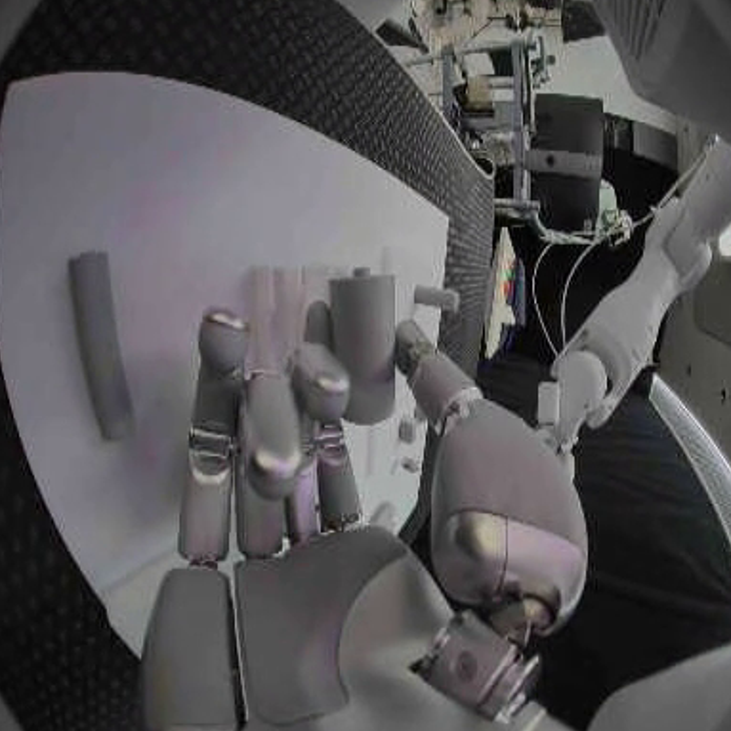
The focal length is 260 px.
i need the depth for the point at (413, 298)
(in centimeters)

~24.9 cm

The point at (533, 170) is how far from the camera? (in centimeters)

~87.1 cm

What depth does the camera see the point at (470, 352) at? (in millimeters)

~553 mm

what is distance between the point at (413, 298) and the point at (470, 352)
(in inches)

~14.2 in

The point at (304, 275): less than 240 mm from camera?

yes

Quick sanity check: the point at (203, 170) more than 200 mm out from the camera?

no

